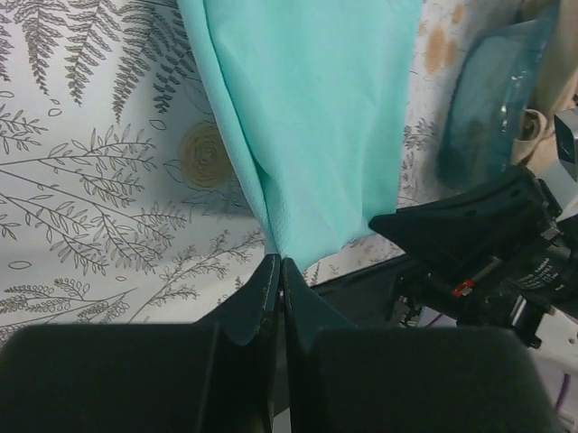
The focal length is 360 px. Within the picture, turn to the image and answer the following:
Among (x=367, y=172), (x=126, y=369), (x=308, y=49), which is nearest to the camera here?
(x=126, y=369)

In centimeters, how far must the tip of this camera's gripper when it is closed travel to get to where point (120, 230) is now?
8.9

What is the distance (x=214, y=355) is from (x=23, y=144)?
0.152 metres

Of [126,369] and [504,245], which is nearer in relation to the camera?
[126,369]

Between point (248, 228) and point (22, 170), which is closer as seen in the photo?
point (22, 170)

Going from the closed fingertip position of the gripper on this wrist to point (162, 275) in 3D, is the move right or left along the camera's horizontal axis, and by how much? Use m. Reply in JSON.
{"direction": "left", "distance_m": 0.069}

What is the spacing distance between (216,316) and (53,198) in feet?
0.388

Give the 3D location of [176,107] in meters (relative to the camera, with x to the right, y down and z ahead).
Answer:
(-0.055, -0.058, 0.184)

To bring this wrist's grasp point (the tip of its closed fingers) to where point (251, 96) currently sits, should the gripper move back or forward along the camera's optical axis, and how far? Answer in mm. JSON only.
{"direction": "forward", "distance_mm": 21}

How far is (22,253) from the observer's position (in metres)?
0.153

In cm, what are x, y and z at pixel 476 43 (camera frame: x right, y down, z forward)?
(23.2, -21.0, 41.7)

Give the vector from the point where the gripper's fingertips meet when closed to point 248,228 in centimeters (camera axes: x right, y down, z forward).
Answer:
(-2.2, -1.2, 9.8)

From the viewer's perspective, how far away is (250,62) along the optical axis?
0.174 meters

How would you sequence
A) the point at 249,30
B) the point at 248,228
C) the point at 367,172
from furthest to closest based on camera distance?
the point at 367,172, the point at 248,228, the point at 249,30

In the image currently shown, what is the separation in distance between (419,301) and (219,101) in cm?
47.0

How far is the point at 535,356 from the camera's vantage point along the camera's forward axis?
416mm

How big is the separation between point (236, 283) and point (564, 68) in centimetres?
38.1

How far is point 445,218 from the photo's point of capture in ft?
0.921

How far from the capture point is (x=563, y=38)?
13.52 inches

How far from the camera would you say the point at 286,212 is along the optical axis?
0.571ft

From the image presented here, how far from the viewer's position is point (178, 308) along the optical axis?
223 millimetres

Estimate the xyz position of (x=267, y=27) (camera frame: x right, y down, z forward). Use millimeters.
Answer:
(-7, -102, 186)

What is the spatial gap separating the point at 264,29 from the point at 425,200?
0.348 m

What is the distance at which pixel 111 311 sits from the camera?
19.1cm

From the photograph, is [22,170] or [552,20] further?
[552,20]

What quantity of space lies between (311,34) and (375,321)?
0.366 metres

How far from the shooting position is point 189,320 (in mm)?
233
